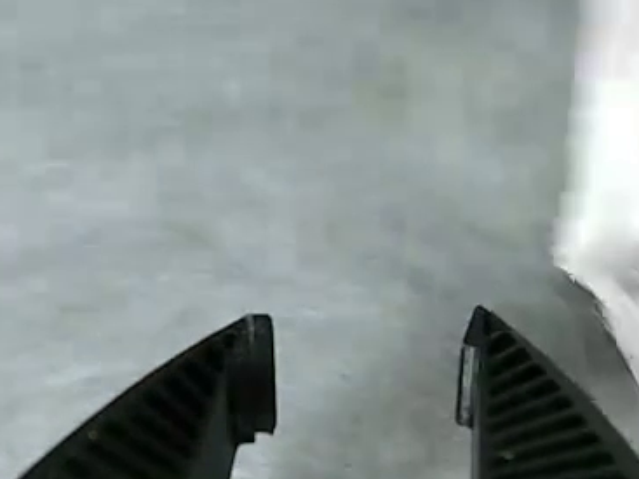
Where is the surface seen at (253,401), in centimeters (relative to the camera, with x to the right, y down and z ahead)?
(-1.0, 2.5, 12.2)

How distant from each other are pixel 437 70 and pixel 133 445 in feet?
0.35

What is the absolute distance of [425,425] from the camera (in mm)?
231

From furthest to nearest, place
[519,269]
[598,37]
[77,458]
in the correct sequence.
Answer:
1. [519,269]
2. [598,37]
3. [77,458]

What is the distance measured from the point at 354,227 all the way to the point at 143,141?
5.5 centimetres

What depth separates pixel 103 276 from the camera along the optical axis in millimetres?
203

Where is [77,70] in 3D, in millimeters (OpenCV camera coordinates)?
(-53, -37, 172)

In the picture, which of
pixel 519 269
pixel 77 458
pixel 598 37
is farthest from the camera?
pixel 519 269

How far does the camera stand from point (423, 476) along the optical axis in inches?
9.50

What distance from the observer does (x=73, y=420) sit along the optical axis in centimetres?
23.4

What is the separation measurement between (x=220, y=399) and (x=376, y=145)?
0.09m

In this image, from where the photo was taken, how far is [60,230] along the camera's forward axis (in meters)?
0.20

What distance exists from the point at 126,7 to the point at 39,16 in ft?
0.06

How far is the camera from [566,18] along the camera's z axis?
165 millimetres

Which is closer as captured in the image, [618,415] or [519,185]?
[519,185]

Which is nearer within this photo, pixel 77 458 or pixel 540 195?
pixel 77 458

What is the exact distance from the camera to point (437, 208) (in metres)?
0.19

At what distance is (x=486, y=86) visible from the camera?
17.4 centimetres

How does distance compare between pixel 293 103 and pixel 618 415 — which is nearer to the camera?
pixel 293 103

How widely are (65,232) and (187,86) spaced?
51 millimetres

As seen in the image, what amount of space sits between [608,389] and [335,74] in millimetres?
120

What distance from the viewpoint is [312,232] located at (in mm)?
196

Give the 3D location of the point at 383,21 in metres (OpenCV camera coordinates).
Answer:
(0.014, -0.046, 0.166)
